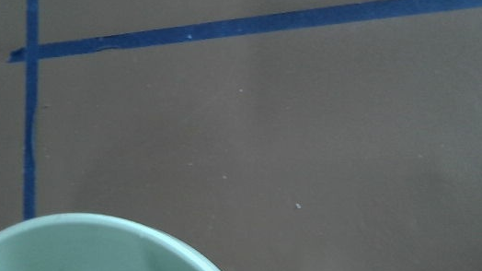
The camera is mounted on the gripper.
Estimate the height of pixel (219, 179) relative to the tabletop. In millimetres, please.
0 millimeters

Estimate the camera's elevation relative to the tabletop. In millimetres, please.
235 millimeters

